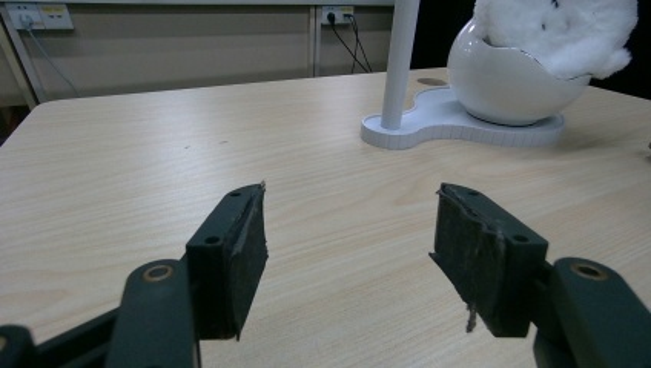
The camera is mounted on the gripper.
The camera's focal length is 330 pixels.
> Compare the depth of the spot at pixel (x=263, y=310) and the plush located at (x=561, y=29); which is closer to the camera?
The nearer one is the spot at pixel (x=263, y=310).
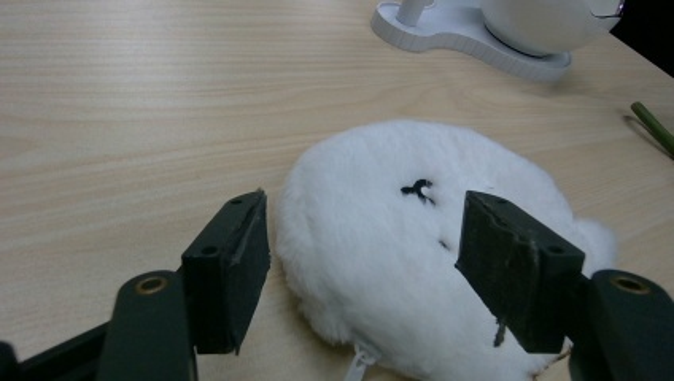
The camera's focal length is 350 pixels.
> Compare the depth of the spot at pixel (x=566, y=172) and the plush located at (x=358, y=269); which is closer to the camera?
The nearer one is the plush located at (x=358, y=269).
